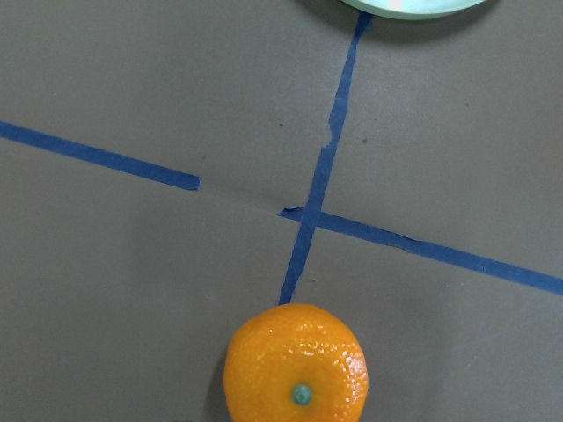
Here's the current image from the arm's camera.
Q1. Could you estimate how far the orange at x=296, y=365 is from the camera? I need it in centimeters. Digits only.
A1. 18.7

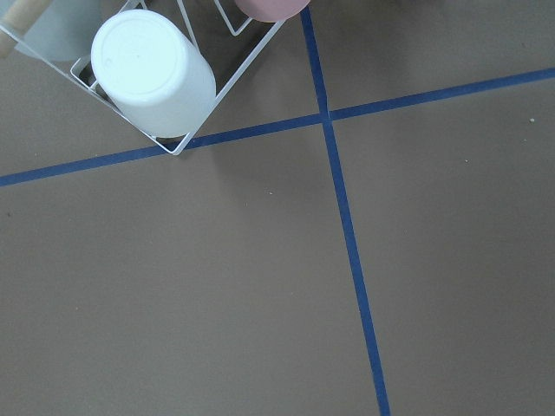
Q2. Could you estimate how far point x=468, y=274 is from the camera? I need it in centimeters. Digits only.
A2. 39.1

